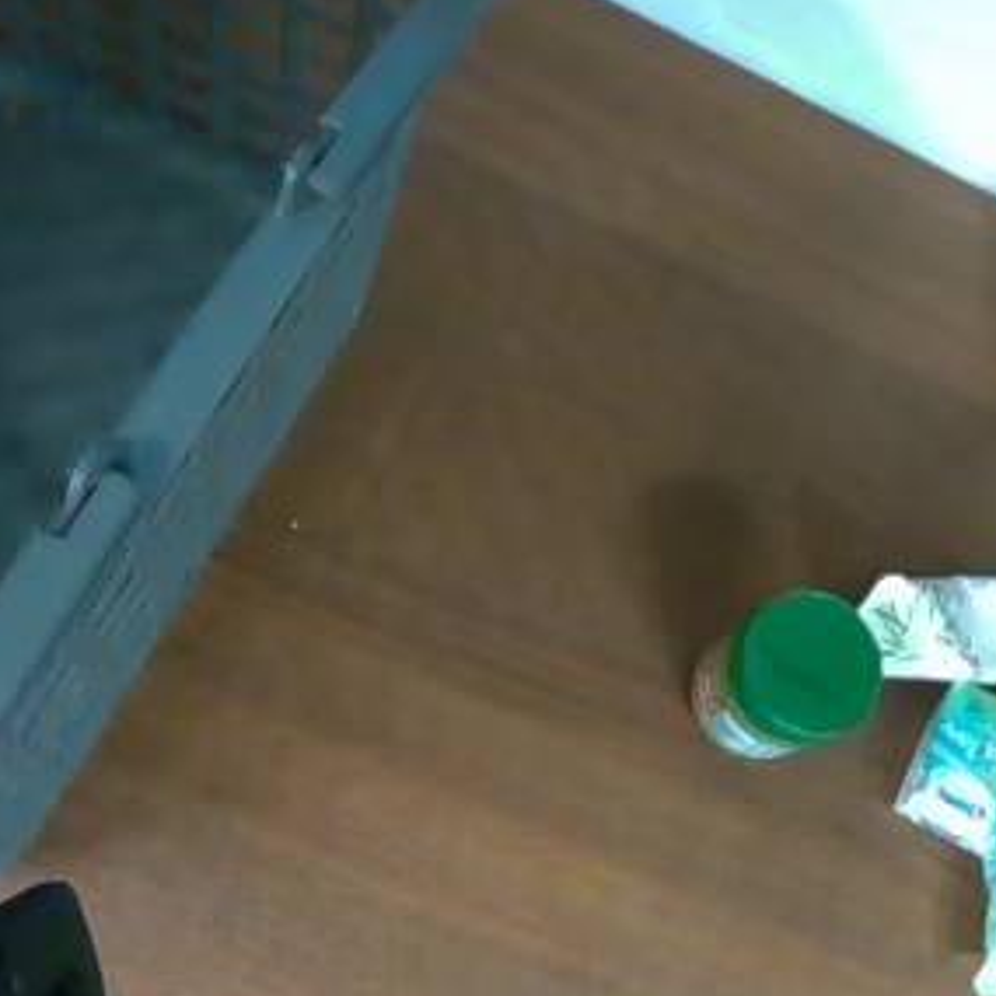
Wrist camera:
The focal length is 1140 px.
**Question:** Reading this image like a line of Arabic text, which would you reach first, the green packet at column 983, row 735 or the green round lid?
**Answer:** the green packet

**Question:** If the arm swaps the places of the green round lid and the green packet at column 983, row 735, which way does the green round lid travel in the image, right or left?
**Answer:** right

